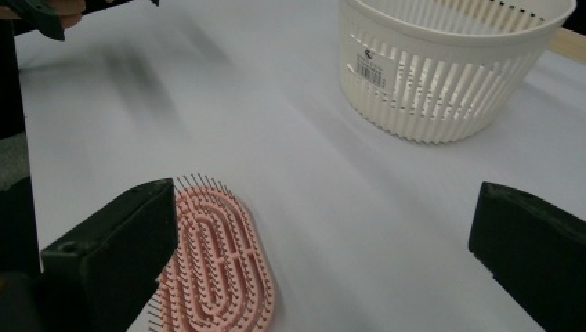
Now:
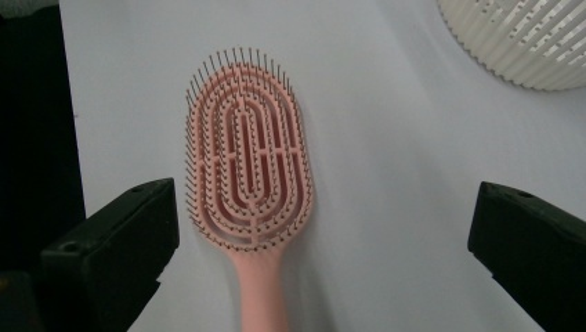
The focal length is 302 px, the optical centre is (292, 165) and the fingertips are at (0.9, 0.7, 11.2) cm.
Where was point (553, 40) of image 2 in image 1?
[445, 103]
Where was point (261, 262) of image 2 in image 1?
out of view
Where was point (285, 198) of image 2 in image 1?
[247, 300]
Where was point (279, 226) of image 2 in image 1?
[244, 330]
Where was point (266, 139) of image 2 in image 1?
[220, 247]
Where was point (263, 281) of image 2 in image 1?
out of view
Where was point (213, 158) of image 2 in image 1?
[175, 277]
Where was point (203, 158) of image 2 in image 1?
[167, 281]
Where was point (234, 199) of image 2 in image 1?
[198, 314]
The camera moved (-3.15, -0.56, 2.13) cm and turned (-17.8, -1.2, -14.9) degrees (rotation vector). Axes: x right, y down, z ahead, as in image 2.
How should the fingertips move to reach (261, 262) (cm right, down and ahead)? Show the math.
Match in image 1: out of view, so can't triangulate
Estimated depth ≈ 15.3 cm
Right of the camera = (x − centre x) × depth ÷ focal length = (261 − 292) × 15.3 ÷ 302 = -1.6 cm
Down from the camera = (y − centre y) × depth ÷ focal length = (262 − 165) × 15.3 ÷ 302 = 4.9 cm
Offset = (right, down, depth) − fingertips = (-1.6, 4.9, 15.3) − (0.9, 0.7, 11.2) = (-2.5, 4.2, 4.1) cm
Would closing now pinch that exact spot? no
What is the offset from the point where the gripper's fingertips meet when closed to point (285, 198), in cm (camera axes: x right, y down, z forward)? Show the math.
Match in image 1: (247, 300)
Lens distortion: small
Corrected for the turn = (247, 300) rotated by (17.8, 1.2, 14.9) degrees = (238, 185)
Shift in x = 238 − 285 = -47 px
Pixels from centre = 238 − 292 = -54 px
Depth = (focal length × move right − pixels from centre × move ahead) ÷ shift = (302 × (-3.15) − (-54) × 2.13) ÷ (-47) = (-951.3 − (-115.02)) ÷ (-47) = -836.28 ÷ (-47) = 17.8 cm
Right of the camera = (x − centre x) × depth ÷ focal length = (285 − 292) × 17.8 ÷ 302 = -0.4 cm
Down from the camera = (y − centre y) × depth ÷ focal length = (198 − 165) × 17.8 ÷ 302 = 1.9 cm
Offset = (right, down, depth) − fingertips = (-0.4, 1.9, 17.8) − (0.9, 0.7, 11.2) = (-1.3, 1.2, 6.6) cm
Would closing now pinch that exact spot? no
